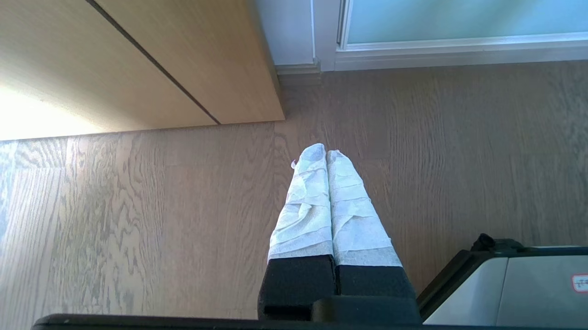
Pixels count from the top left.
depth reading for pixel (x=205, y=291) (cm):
66.6
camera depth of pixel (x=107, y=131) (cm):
72.2
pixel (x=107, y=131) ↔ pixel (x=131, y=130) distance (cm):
5.2
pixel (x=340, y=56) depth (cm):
68.8
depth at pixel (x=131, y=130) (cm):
73.5
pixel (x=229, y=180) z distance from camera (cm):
70.7
